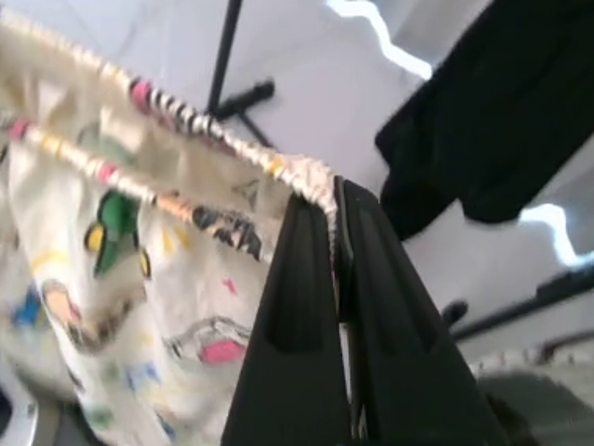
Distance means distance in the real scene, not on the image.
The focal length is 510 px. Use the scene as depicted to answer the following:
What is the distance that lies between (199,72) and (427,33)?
585 millimetres

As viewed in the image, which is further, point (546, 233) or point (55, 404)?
point (546, 233)

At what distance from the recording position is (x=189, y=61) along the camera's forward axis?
4.185ft

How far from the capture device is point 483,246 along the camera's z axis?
1.279 m

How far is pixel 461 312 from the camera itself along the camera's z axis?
3.878 ft

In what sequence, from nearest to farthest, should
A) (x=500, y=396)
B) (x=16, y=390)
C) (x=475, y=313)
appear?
(x=16, y=390), (x=500, y=396), (x=475, y=313)

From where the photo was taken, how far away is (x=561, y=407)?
0.876 m

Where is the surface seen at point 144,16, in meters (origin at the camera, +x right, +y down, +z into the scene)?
(-0.399, -0.541, 1.293)

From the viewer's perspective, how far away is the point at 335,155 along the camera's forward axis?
1.288 metres

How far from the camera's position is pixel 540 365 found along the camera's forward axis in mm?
699

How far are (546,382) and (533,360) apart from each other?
0.201m

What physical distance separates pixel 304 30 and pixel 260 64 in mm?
189

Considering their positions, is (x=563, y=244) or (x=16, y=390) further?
(x=563, y=244)

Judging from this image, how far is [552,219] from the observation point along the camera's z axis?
1.253 m

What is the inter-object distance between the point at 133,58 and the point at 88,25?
0.145 metres

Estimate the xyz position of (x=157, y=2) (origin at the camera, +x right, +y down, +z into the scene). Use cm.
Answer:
(-37.4, -58.9, 131.9)

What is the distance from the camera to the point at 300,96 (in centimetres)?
132.9

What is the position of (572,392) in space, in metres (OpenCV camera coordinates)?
(0.453, 0.277, 0.834)

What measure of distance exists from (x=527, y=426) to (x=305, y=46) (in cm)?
106.3

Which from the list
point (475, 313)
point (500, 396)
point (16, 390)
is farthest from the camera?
point (475, 313)

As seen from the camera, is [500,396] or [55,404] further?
[500,396]

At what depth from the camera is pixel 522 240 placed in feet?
4.256

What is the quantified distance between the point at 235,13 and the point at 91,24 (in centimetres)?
52.1
